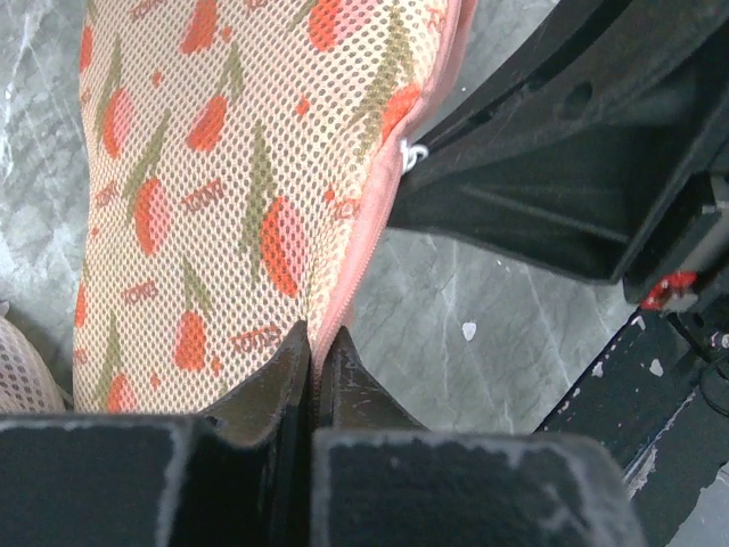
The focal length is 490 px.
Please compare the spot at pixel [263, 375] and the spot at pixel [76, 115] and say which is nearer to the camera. The spot at pixel [263, 375] is closer to the camera.
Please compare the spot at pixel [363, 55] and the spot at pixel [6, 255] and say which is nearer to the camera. The spot at pixel [363, 55] is closer to the camera.
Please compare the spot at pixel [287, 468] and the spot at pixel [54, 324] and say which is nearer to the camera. The spot at pixel [287, 468] is closer to the camera.
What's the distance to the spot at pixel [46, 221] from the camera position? Somewhere near 23.5 cm.
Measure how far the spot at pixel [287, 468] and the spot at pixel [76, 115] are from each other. Just about 24.3 cm.
